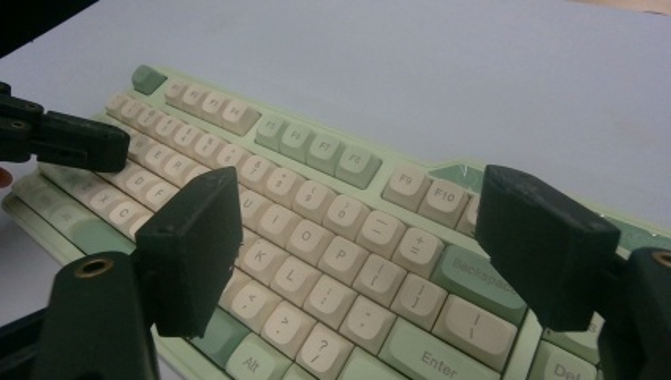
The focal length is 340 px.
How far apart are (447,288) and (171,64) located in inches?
12.03

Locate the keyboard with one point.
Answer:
(317, 149)

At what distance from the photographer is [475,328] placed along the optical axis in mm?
127

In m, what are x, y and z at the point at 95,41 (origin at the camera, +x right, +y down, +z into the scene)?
(-0.251, -0.157, 0.359)

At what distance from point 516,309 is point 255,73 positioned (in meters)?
0.253

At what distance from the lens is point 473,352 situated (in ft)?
0.412

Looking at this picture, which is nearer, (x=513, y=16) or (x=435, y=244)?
(x=435, y=244)

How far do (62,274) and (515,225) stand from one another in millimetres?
99

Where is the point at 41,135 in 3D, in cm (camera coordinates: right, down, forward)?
(-15.5, -2.9, 18.1)

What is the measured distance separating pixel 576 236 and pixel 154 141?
218mm

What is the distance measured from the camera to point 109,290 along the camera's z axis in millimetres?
61

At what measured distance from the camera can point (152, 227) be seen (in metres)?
0.069

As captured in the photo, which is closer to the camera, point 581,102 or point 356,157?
point 356,157

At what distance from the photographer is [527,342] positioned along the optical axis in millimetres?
123

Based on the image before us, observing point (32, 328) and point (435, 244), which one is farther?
point (435, 244)

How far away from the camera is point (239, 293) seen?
0.150m

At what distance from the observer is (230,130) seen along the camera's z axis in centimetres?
21.0

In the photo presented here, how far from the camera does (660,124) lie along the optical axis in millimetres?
201
